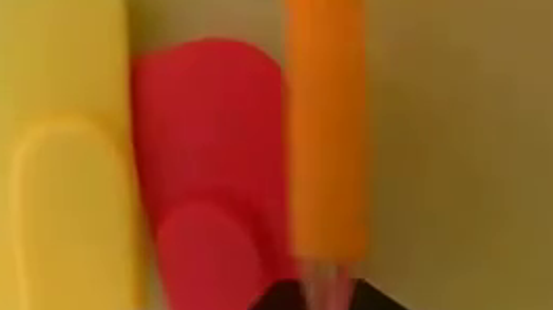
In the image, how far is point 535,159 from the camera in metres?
0.111

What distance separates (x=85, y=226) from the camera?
0.364 feet

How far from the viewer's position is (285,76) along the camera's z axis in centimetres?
11.4

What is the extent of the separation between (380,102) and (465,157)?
0.054 feet

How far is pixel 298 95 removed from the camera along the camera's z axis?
10.9 centimetres

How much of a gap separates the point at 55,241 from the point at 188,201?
0.075 feet

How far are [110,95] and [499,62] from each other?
6.2 cm

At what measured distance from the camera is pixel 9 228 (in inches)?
4.40

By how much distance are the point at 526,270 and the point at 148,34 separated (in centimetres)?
7.7

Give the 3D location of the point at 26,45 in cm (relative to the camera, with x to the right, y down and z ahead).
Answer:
(-4.0, -1.8, 10.9)

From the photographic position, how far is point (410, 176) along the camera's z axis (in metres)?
0.116

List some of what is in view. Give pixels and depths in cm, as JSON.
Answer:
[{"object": "yellow-headed", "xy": [39, 123], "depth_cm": 10.9}, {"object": "orange-headed spatula", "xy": [326, 41], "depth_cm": 10.7}, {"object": "red-headed", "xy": [207, 186], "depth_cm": 11.3}]

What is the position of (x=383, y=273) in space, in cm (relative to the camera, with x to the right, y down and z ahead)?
(1.9, 2.1, 12.0)

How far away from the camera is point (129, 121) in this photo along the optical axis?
0.113m

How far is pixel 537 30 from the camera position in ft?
0.354
